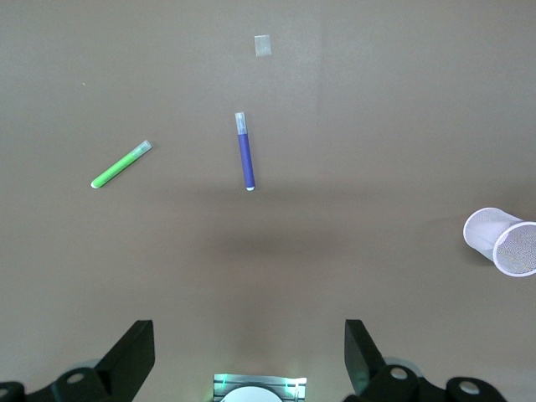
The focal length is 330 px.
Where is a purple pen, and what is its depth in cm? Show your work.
Location: (240, 119)
Edge pixels: (239, 112), (250, 190)
Span in pixels = sqrt((250 - 239)^2 + (190 - 112)^2) = 79 px
Physical span ≈ 13.0 cm
Distance = focal length * physical span / span in pixels = 330 * 13.0 / 79 = 54.3 cm
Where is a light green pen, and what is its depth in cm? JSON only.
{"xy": [144, 146], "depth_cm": 54.9}
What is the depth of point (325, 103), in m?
0.523
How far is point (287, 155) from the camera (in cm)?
54.9
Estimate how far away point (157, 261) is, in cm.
61.6
